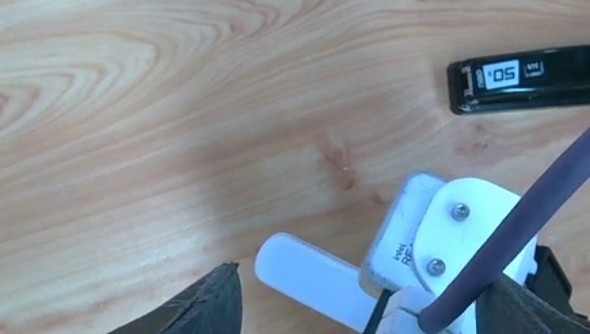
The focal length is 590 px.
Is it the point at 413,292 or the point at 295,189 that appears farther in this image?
the point at 295,189

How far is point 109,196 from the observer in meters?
0.34

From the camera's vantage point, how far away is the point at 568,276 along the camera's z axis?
1.167 feet

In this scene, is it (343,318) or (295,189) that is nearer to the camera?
(343,318)

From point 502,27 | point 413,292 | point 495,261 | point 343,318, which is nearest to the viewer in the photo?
point 495,261

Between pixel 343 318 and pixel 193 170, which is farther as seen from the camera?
pixel 193 170

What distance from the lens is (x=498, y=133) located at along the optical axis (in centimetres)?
35.8

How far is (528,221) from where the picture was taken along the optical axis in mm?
117

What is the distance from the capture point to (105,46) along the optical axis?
1.131 ft

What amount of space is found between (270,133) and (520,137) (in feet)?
0.51

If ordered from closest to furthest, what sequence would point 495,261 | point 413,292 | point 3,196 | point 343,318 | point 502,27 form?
point 495,261 → point 413,292 → point 343,318 → point 3,196 → point 502,27

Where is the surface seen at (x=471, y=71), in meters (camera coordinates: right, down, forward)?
(0.100, -0.054, 0.326)

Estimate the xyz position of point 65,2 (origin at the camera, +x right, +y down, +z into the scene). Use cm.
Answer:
(-12.5, -9.0, 34.4)

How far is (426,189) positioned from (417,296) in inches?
1.34

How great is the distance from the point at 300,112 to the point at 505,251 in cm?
23.6

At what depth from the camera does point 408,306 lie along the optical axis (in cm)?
16.5

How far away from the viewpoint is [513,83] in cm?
31.9

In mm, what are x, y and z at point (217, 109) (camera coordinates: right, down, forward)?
(-43, -32, 347)

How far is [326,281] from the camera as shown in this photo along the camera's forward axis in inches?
11.87

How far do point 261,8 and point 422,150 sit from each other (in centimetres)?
12.6

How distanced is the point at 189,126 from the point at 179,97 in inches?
0.69

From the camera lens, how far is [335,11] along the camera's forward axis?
35.5 centimetres
